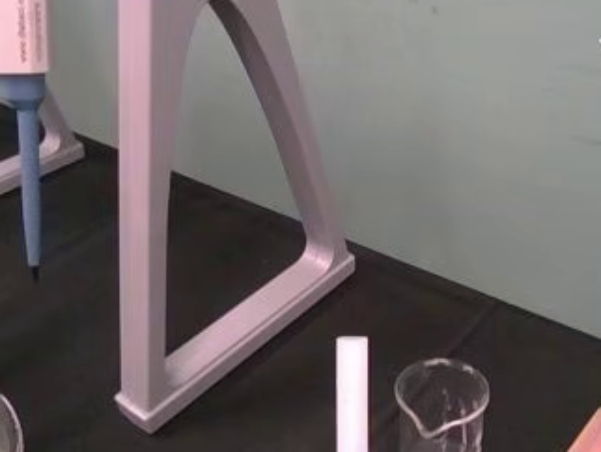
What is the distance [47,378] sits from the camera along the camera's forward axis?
1.316 ft

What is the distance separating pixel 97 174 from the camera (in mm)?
584

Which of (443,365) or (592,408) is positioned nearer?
(443,365)

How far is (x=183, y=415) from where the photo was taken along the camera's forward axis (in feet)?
1.219

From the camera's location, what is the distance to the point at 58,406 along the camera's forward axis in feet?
1.259

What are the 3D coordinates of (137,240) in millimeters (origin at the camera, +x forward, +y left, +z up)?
(323, 72, -6)

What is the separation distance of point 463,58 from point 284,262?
0.305 metres

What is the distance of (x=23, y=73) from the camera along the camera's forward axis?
0.329m

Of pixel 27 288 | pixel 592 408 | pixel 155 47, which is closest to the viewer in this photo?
pixel 155 47

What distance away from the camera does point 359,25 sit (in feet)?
2.376

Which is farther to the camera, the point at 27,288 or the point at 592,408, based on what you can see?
the point at 27,288

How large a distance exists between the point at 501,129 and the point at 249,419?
0.418 m

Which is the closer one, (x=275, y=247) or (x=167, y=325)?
(x=167, y=325)

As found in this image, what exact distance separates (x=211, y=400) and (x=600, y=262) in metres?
0.442

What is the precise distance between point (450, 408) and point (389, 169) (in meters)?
0.489

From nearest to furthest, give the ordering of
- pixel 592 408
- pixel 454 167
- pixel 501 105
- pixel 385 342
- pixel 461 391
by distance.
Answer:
pixel 461 391
pixel 592 408
pixel 385 342
pixel 501 105
pixel 454 167

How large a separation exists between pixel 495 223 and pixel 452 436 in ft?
1.541

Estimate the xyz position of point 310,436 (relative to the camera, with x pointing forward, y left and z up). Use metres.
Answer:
(0.355, -0.005, -0.101)

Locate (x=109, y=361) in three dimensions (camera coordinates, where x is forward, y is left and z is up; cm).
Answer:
(40.8, 10.6, -7.5)

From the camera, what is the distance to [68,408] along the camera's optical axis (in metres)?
0.382

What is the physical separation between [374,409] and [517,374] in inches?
3.07

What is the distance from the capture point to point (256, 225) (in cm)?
50.8

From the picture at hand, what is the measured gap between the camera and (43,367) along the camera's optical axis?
408 millimetres
